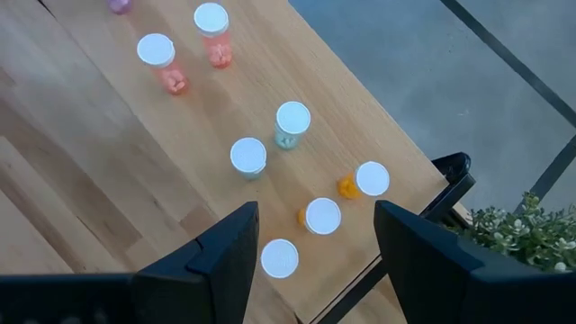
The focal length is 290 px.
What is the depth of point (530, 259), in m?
0.26
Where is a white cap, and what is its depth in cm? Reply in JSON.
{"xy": [279, 257], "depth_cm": 20.2}
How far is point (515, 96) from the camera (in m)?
1.54
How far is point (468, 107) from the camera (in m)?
1.48
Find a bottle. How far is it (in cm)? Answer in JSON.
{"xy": [157, 52], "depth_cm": 21.9}
